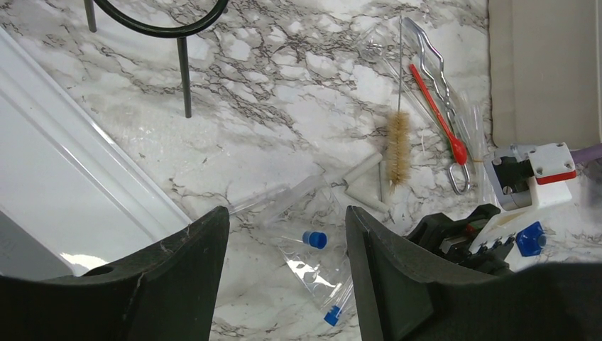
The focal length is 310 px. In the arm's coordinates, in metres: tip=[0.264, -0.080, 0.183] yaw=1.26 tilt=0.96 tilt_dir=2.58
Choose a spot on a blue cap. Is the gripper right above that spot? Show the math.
Blue cap: pixel (314, 238)
Spot straight below the gripper: (238, 200)
Gap right in the image ≈ 0.048 m
Gap up in the image ≈ -0.028 m
Image right, in the arm's axes = (cos(yaw), sin(yaw)) = (cos(1.26), sin(1.26)) = (0.306, 0.952)
Image up, in the arm's axes = (-sin(yaw), cos(yaw)) = (-0.952, 0.306)
Move = gap right × image right + gap up × image up = 0.048 × (0.306, 0.952) + (-0.028) × (-0.952, 0.306) = (0.041, 0.037) m
Target = tip + move = (0.264, -0.080) + (0.041, 0.037) = (0.305, -0.043) m
Distance to move = √(0.041² + 0.037²) = 0.055 m
Lined up (within 0.02 m)? 0.055 ≥ 0.02, so no
